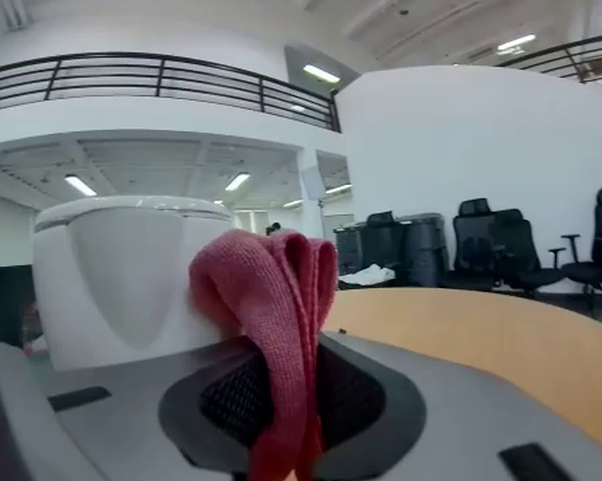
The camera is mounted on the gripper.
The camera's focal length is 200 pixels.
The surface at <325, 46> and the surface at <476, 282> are 5.49 m apart.
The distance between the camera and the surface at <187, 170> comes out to 3.68 m.
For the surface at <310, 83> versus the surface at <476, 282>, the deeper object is the surface at <310, 83>.
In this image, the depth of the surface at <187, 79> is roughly 2.13 m.
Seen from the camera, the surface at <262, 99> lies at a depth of 2.80 m.
